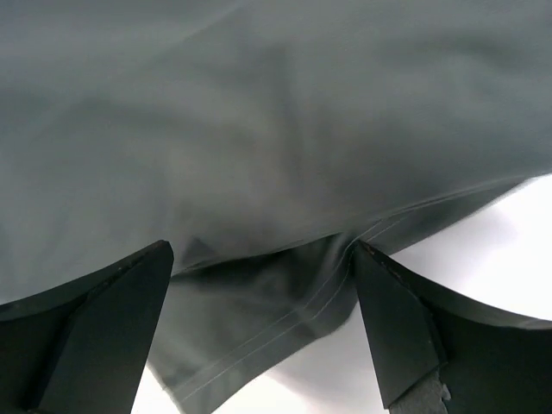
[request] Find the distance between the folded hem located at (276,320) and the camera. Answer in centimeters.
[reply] It's 17.1 cm away.
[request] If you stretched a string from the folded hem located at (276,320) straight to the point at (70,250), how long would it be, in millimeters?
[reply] Straight line: 127 mm.
